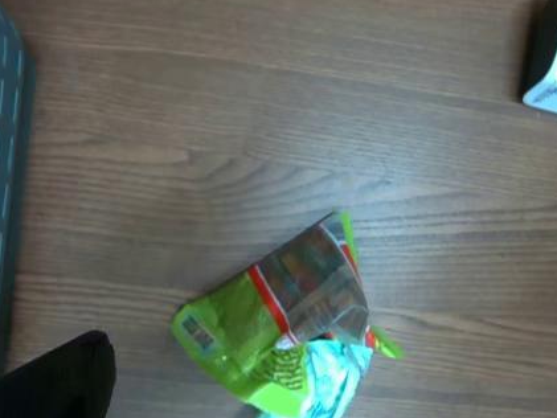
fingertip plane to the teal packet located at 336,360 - 0.182 metres.
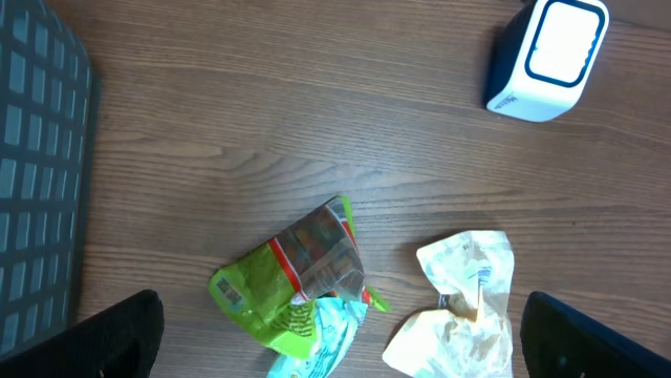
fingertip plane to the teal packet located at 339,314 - 0.181 metres.
